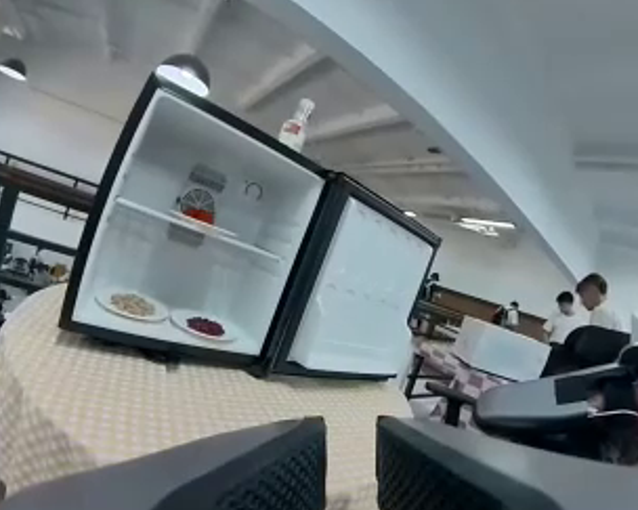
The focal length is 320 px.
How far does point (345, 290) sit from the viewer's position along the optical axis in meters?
0.720

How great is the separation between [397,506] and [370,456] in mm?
505

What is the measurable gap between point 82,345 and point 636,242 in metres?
7.162

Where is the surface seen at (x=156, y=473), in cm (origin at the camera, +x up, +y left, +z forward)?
(-5.2, 4.0, 6.4)

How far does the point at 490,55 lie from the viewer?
2145mm

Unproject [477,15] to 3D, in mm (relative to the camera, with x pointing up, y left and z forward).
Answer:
(1931, -1226, 1999)

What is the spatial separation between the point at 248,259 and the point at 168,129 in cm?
38.1

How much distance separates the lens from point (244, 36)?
11.438 feet

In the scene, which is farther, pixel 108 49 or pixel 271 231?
pixel 108 49

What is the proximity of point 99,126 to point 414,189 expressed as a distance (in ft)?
17.992

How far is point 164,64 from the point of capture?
2.458 metres

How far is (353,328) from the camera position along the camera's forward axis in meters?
0.749

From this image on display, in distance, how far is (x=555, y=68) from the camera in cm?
238.0

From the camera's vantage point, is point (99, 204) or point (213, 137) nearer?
point (99, 204)

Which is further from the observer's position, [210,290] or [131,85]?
[131,85]

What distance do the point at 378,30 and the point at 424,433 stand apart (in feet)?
6.789

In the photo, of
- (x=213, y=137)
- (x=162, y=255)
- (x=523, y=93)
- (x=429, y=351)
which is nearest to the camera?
(x=213, y=137)

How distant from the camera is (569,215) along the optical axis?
138.94 inches

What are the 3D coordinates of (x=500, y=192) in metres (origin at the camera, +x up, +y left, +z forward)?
(0.580, -1.635, 2.576)

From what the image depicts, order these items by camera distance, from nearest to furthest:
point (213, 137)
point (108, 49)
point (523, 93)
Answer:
point (213, 137) < point (523, 93) < point (108, 49)

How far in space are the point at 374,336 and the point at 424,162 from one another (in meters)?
4.293

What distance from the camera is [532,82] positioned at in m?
2.527

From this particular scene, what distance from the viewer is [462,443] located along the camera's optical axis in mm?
79
